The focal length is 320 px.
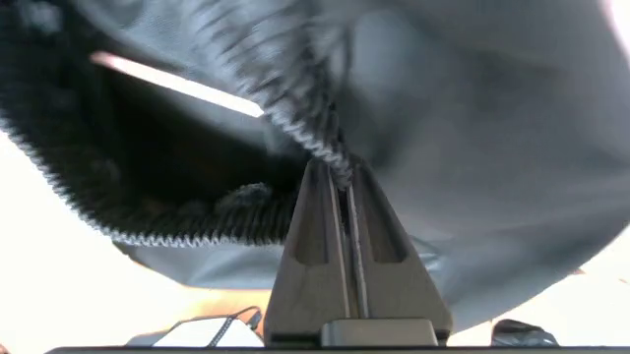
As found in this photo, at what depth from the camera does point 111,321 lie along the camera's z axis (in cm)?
99.9

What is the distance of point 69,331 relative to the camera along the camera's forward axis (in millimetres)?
974

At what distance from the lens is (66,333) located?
38.10 inches

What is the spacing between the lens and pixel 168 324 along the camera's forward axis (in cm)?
100.5

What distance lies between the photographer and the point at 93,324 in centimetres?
99.1
